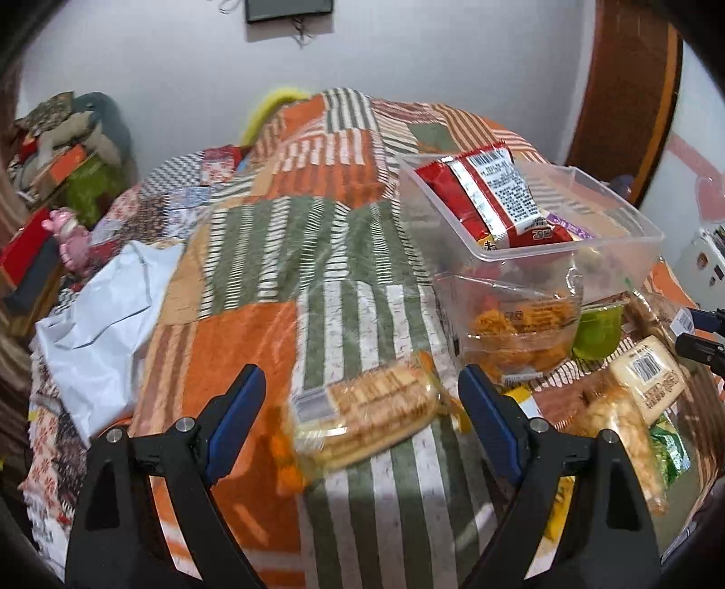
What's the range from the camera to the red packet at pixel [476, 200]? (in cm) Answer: 17.0
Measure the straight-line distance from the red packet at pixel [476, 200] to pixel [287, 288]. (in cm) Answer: 15.0
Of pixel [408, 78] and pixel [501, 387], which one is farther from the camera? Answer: pixel [408, 78]
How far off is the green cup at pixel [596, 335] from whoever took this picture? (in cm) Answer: 14.3
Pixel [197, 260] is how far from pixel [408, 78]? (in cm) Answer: 149.3
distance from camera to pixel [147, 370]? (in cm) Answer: 18.5
